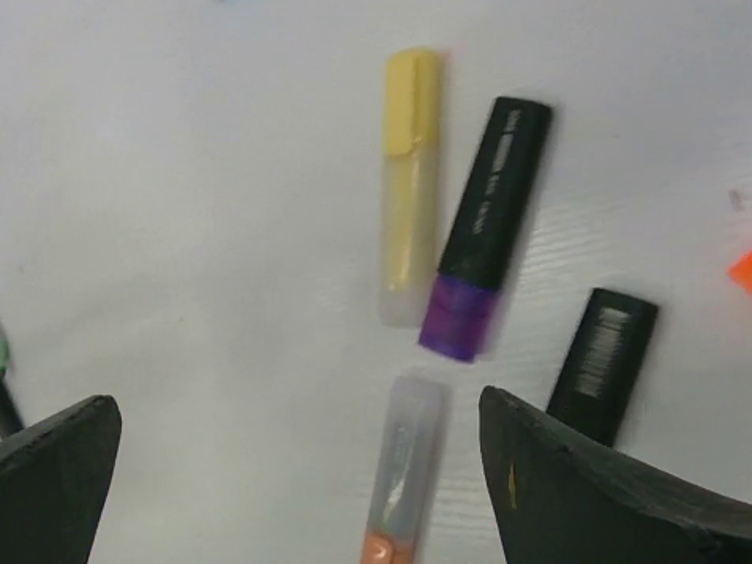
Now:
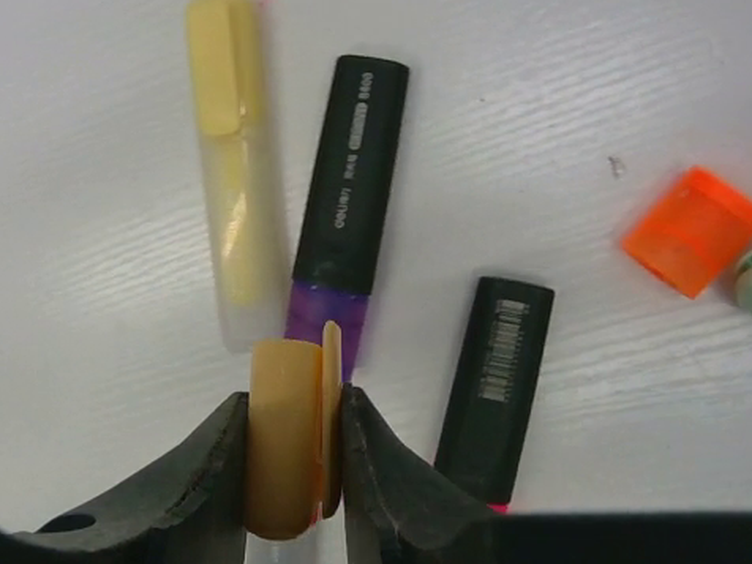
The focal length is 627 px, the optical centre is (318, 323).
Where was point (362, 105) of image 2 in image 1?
[508, 135]
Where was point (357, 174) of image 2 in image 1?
[497, 191]
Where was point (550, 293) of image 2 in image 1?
[654, 307]
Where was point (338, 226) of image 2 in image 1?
[476, 232]
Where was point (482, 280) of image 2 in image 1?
[595, 290]
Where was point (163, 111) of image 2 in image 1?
[364, 136]
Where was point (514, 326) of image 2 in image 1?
[614, 332]
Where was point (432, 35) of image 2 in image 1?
[578, 82]
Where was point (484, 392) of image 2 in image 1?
[580, 387]
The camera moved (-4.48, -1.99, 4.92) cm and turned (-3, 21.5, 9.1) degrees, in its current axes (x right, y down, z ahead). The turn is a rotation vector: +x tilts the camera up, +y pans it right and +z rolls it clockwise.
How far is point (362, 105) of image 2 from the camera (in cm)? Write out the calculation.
Same point in image 1: (508, 135)
Lens distortion: small
With the camera's turn undone = (508, 135) rotated by (3, -21.5, -9.1) degrees = (235, 96)
Shift in x = 235 − 362 = -127 px
Pixels from centre = 235 − 318 = -83 px
Depth = (focal length × move right − pixels from centre × move ahead) / shift = (627 × (-4.48) − (-83) × 4.92) / (-127) = (-2808.96 − (-408.36)) / (-127) = -2400.6 / (-127) = 18.9 cm
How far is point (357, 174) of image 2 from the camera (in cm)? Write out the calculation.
Same point in image 1: (497, 191)
Lens distortion: small
With the camera's turn undone = (497, 191) rotated by (3, -21.5, -9.1) degrees = (233, 153)
Shift in x = 233 − 357 = -124 px
Pixels from centre = 233 − 318 = -85 px
Depth = (focal length × move right − pixels from centre × move ahead) / shift = (627 × (-4.48) − (-85) × 4.92) / (-124) = (-2808.96 − (-418.2)) / (-124) = -2390.76 / (-124) = 19.3 cm
